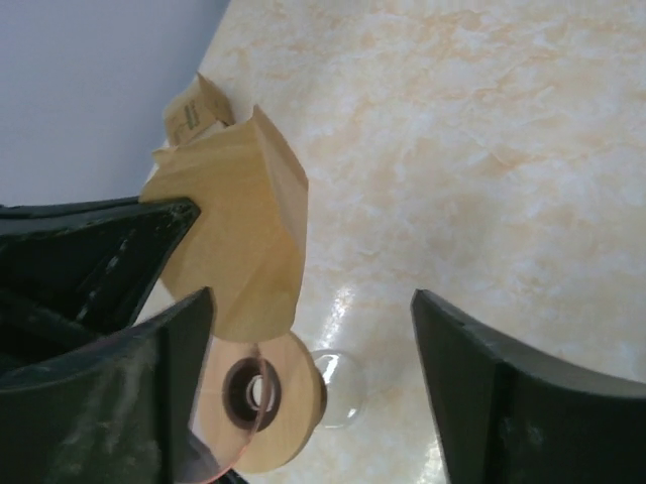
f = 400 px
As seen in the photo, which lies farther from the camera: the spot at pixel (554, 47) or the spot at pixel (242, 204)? the spot at pixel (554, 47)
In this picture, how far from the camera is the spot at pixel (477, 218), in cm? 41.9 cm
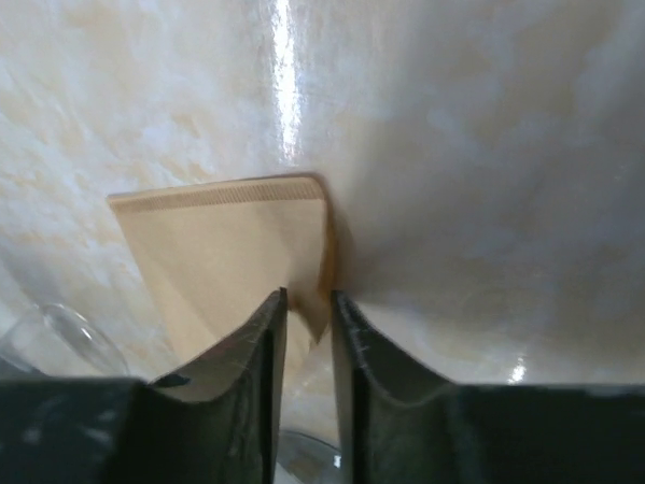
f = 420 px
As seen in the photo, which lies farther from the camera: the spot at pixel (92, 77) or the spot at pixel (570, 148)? the spot at pixel (92, 77)
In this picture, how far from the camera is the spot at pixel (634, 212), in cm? 9.5 cm
